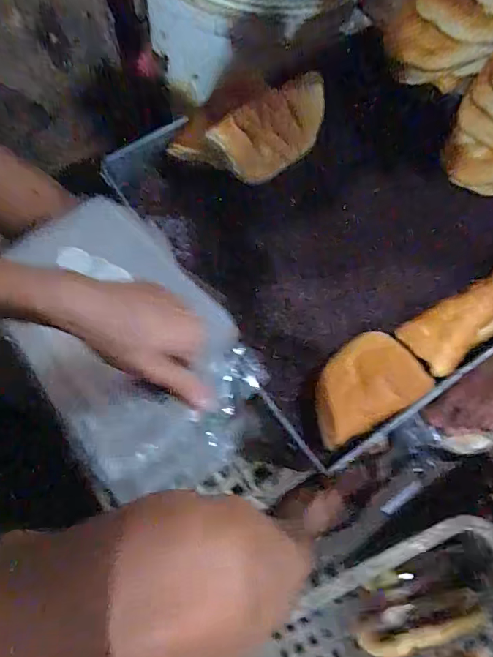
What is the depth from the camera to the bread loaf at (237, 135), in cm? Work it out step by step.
Edges: (177, 159), (320, 74)
Real size across the line of sight ≈ 19.1 cm
Size in pixels = √((320 − 177)² + (159 − 74)²) = 166 px
Focal length ≈ 450 px
Depth = focal length × real size / size in pixels = 450 × 19.1 / 166 = 51.8 cm
